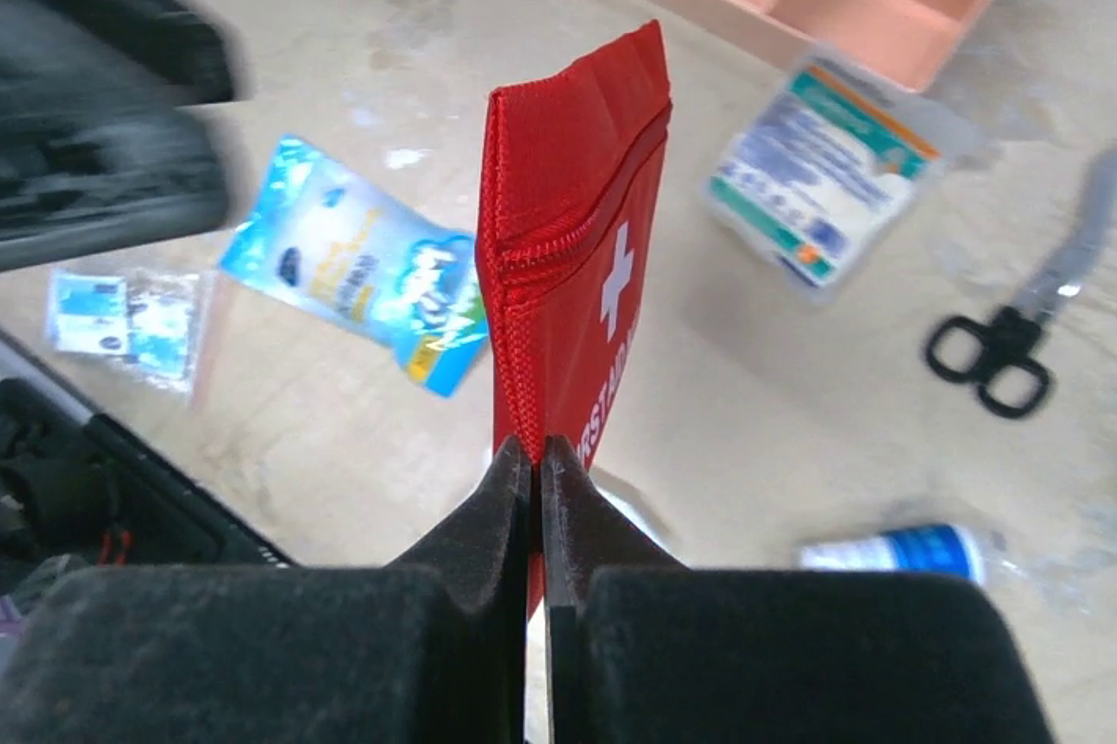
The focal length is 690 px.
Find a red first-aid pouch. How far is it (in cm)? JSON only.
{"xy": [574, 127], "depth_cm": 13.2}
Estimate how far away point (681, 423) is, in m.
0.380
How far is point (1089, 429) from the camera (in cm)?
33.9
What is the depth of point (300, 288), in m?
0.414
